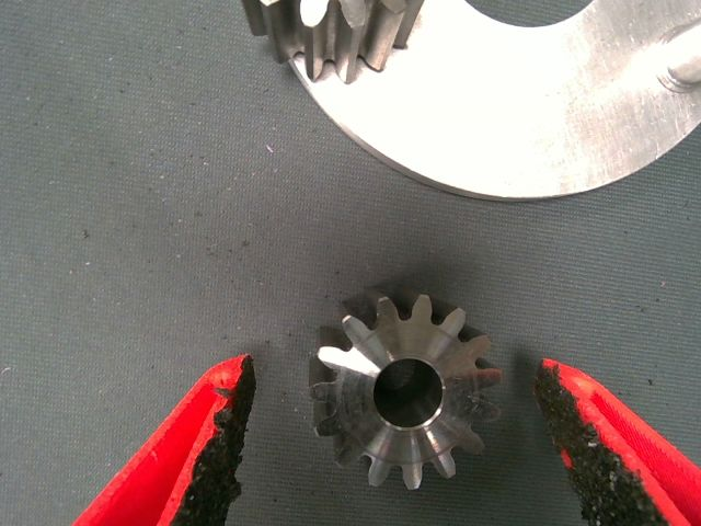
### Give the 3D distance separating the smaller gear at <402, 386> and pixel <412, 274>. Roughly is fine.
~3 cm

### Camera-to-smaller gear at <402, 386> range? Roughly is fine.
~11 cm

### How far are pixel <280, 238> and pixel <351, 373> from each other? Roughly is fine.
~4 cm

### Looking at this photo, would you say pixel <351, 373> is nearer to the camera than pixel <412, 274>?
yes

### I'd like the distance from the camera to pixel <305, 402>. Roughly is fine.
~12 cm

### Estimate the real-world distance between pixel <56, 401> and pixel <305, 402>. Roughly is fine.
~6 cm

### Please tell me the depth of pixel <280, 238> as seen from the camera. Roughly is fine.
~11 cm

